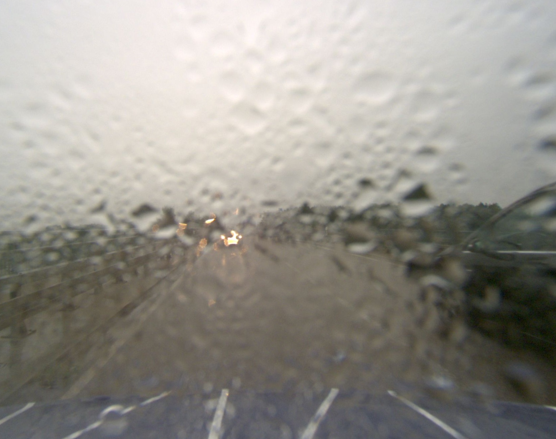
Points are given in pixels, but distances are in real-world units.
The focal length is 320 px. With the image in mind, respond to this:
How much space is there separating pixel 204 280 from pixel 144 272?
2492 mm

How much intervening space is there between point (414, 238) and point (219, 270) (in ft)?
24.7

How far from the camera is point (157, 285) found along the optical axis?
27.2ft

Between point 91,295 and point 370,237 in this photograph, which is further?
point 370,237

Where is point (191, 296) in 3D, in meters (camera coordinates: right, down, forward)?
(-2.05, 1.80, 7.35)

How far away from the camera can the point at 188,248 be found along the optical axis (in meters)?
20.9

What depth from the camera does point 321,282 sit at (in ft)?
28.6

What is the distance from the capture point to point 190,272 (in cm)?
1084

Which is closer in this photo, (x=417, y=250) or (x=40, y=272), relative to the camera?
(x=40, y=272)

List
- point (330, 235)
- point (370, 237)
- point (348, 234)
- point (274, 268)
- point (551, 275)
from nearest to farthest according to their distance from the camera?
point (551, 275)
point (274, 268)
point (370, 237)
point (348, 234)
point (330, 235)

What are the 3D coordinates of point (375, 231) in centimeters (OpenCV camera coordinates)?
(515, 65, 1869)

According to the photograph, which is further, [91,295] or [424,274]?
[424,274]

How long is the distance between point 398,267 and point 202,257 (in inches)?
362

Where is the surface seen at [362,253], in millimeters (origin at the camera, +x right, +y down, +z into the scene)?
(3753, 1585, 15802)

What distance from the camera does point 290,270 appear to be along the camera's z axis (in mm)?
10701

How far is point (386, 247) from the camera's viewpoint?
15437mm

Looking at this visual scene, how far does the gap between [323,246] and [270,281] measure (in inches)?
456

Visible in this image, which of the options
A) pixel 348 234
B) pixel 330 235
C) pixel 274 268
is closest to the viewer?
pixel 274 268

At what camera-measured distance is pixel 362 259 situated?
13.5 metres

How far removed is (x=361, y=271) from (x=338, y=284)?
219 centimetres

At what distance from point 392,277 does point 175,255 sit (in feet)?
33.7

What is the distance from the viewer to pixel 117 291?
7.47 meters

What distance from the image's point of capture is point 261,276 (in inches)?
379
